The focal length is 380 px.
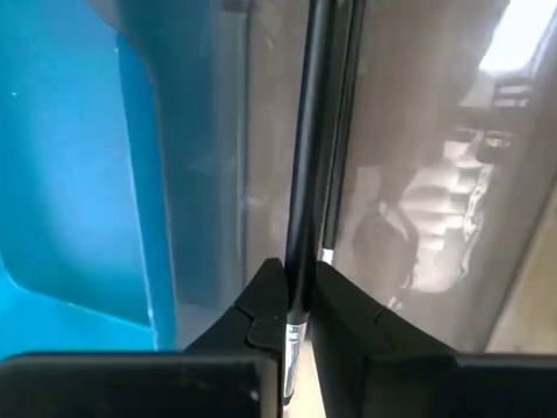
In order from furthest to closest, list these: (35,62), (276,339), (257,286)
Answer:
(35,62) → (257,286) → (276,339)

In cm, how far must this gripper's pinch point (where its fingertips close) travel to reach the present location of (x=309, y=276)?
1.5

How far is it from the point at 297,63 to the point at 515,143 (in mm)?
84

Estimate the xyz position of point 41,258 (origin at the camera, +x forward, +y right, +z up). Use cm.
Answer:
(24.8, -16.2, -3.4)

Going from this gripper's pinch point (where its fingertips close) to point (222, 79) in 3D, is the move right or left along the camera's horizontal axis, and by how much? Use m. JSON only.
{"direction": "left", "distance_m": 0.029}

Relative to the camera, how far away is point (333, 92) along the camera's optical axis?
8.1 centimetres

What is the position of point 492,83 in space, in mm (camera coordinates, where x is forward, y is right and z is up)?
(131, 73, 43)

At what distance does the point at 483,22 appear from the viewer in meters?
0.12

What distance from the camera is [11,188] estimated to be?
0.750 ft

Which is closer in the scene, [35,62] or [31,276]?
[35,62]

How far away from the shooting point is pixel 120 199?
0.20 m

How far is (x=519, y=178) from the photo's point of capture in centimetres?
14.1

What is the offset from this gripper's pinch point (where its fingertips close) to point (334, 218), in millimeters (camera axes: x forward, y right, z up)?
(58, 19, 15)

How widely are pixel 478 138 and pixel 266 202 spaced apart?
0.294 ft

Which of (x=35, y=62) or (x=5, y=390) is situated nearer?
(x=5, y=390)

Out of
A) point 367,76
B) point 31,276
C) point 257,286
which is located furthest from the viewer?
point 31,276

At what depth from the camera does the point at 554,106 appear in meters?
0.13

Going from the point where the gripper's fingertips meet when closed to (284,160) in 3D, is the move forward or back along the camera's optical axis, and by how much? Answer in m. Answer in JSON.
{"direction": "forward", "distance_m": 0.056}

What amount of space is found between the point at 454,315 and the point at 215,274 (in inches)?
4.63

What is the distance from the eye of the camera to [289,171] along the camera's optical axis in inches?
6.55

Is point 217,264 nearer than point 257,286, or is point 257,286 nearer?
point 257,286

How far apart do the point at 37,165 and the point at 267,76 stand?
0.15 m

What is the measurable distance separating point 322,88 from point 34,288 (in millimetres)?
275

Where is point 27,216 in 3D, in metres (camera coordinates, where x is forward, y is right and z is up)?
(0.235, -0.163, -0.005)

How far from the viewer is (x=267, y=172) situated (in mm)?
170

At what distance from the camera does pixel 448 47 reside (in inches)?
5.13

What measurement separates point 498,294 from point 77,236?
228mm
